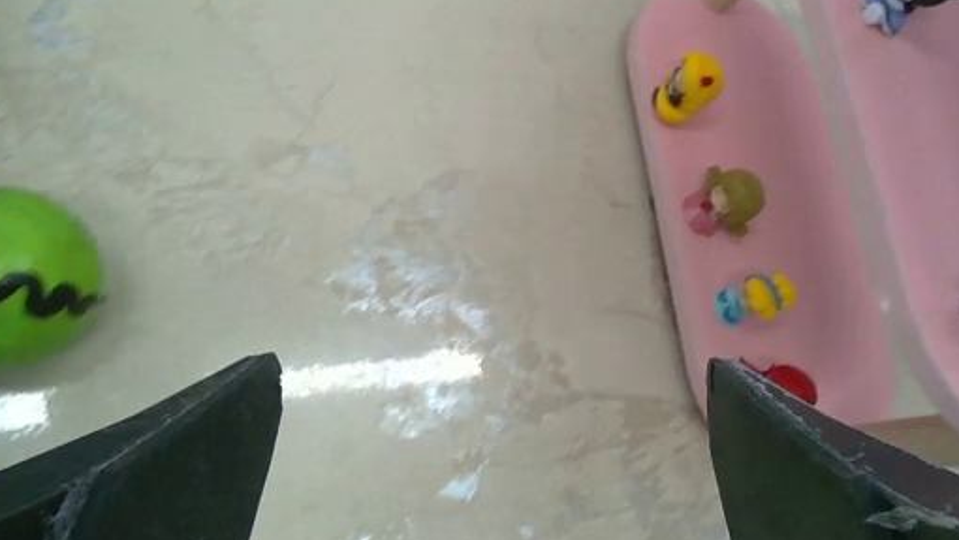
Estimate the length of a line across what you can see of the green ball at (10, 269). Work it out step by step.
True size ~ 7.5 cm
Edges: (10, 189), (10, 364)
Size in pixels = 364 - 189 = 175 px
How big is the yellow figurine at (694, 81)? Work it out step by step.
True size ~ 5.4 cm
Edges: (660, 116), (716, 60)
Size in pixels = sqrt((716 - 660)**2 + (116 - 60)**2) = 79 px
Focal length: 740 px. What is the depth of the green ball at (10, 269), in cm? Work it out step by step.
Depth = focal length * true size / size in pixels = 740 * 7.5 / 175 = 31.7 cm
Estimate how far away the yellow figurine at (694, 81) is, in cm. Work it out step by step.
Depth = focal length * true size / size in pixels = 740 * 5.4 / 79 = 50.6 cm
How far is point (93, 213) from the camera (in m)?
0.386
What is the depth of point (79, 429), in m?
0.355
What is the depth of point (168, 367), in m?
0.379
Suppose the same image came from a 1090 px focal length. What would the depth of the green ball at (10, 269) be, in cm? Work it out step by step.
Depth = focal length * true size / size in pixels = 1090 * 7.5 / 175 = 46.7 cm
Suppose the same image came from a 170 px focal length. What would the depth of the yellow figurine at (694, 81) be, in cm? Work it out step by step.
Depth = focal length * true size / size in pixels = 170 * 5.4 / 79 = 11.6 cm
